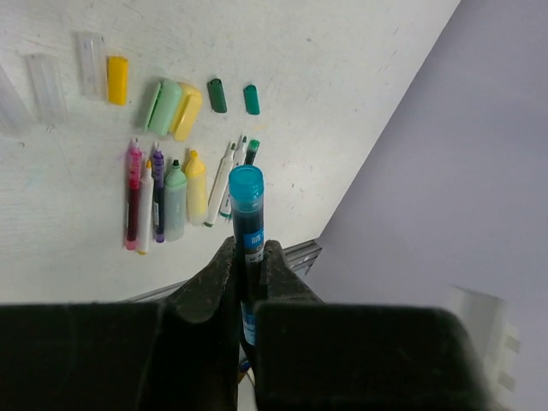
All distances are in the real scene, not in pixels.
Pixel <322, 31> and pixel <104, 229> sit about 31 centimeters from each other.
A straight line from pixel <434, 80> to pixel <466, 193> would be 24 centimeters long.
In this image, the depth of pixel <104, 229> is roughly 31 centimeters.
